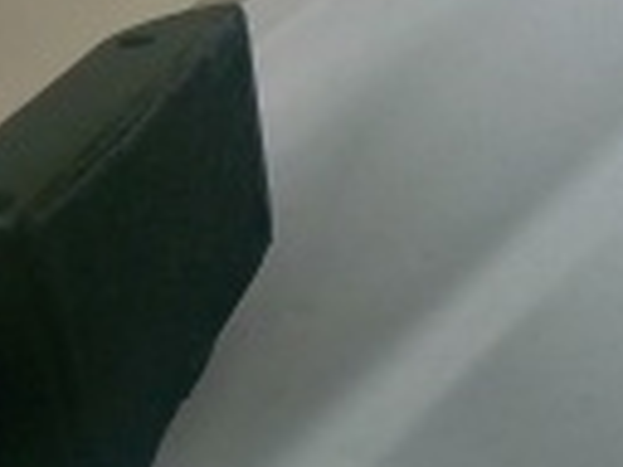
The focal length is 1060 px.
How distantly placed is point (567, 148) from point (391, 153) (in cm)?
2.3

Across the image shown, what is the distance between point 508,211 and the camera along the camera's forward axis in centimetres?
13.3

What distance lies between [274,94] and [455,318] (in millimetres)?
43

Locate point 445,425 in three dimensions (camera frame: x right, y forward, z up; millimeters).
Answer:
(15, 123, -22)

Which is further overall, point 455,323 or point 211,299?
point 455,323

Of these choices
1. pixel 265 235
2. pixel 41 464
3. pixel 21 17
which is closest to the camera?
pixel 41 464

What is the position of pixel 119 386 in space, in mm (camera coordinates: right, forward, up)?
(-13, 84, -11)

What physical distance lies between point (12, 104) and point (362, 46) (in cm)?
4.5

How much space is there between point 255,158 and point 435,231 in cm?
3.4

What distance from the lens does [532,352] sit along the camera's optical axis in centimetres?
12.3

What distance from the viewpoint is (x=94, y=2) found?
5.49 inches

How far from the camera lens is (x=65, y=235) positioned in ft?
0.26

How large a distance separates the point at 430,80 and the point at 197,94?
56 mm

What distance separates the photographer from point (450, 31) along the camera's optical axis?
0.487ft

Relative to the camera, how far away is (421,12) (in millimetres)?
151

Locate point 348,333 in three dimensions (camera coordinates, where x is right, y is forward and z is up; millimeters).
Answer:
(5, 131, -12)

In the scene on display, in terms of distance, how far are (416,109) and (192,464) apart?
0.170 feet

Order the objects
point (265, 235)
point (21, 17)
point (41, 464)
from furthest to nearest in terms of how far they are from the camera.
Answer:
point (21, 17)
point (265, 235)
point (41, 464)

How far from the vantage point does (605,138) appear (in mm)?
134

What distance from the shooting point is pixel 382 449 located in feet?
0.41

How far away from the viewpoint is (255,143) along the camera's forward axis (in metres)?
0.11

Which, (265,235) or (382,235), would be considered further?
(382,235)
